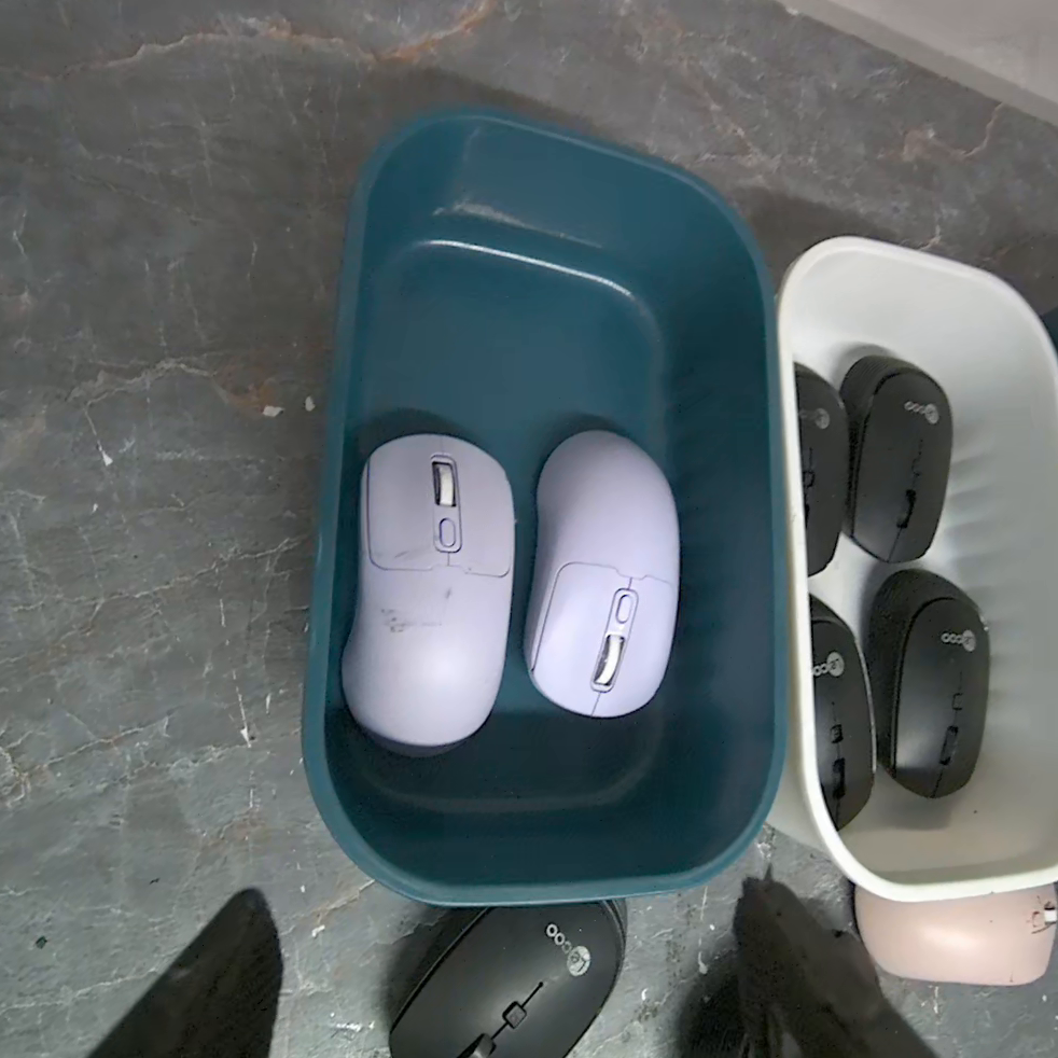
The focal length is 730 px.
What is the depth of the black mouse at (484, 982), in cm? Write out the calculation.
True span ≈ 6.0 cm
Endpoints: (434, 948), (576, 1046)
Span in pixels = √((576 − 434)² + (1046 − 948)²) = 173 px
Depth = focal length × true span ÷ span in pixels = 730 × 6.0 ÷ 173 = 25.3 cm
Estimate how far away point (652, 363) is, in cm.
33.1
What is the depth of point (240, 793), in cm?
25.4
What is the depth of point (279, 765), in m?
0.259
